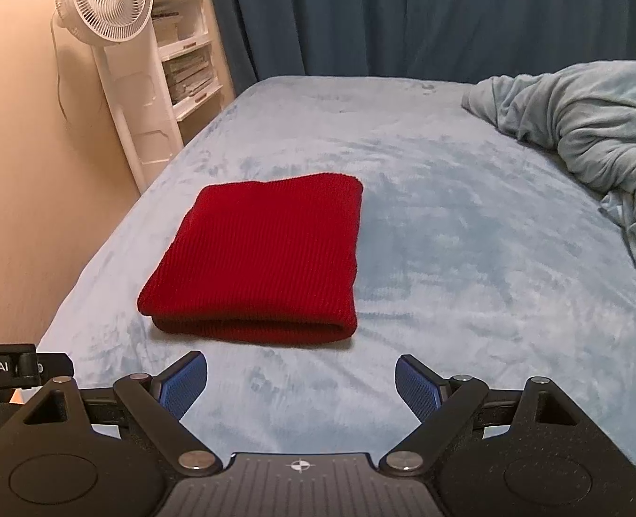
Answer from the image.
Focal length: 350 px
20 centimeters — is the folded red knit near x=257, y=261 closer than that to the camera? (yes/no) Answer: no
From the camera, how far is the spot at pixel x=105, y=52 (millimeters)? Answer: Approximately 777 millimeters.
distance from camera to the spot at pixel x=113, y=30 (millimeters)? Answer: Depth: 658 millimeters.
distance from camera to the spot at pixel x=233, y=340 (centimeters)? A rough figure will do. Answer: The depth is 40 centimeters.
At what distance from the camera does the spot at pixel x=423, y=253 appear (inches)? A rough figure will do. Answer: Depth: 20 inches.
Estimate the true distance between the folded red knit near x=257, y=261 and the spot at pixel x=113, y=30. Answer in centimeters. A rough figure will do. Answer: I get 80 centimeters.
